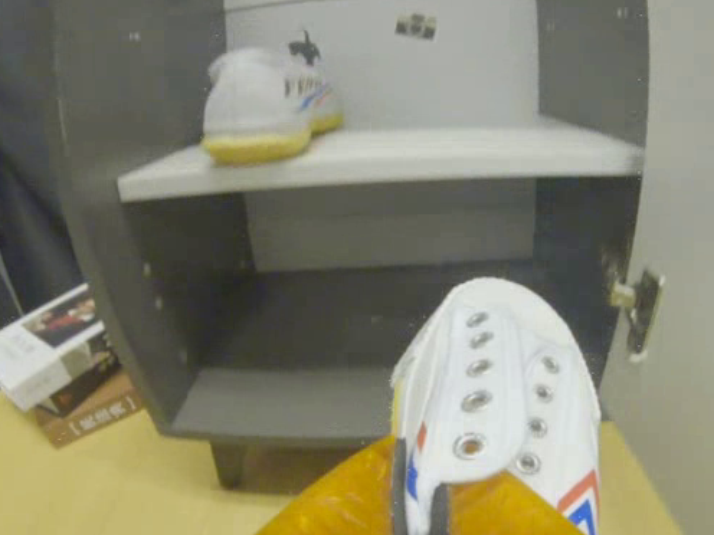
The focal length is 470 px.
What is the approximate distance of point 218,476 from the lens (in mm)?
403

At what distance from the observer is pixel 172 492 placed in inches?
15.48

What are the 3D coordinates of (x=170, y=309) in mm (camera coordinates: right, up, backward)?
(-143, -37, -340)

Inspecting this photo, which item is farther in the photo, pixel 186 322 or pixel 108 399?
pixel 108 399

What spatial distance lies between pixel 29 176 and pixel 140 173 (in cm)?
62.7

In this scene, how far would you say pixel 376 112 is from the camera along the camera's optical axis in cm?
47.6

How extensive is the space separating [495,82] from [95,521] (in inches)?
26.09

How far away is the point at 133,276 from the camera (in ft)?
0.96

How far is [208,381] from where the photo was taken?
36.3 cm

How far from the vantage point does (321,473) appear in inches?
16.32

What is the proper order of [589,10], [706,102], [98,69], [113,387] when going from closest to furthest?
[706,102] < [98,69] < [589,10] < [113,387]

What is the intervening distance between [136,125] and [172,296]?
14.8cm

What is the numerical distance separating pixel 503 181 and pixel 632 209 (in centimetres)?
22.7

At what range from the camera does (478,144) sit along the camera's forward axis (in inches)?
11.02

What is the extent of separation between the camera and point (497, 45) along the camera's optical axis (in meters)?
0.43

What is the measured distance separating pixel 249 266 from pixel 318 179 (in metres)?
0.29

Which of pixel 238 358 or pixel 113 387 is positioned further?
pixel 113 387

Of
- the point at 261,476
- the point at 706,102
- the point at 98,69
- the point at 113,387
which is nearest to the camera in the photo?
the point at 706,102

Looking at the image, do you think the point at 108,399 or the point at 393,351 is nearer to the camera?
the point at 393,351

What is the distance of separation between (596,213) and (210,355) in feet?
1.15

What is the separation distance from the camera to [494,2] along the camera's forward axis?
410 millimetres

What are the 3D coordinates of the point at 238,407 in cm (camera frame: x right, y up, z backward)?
(-9.1, -12.0, -33.3)

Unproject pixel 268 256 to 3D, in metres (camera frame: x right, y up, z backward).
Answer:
(-0.102, 0.014, -0.535)
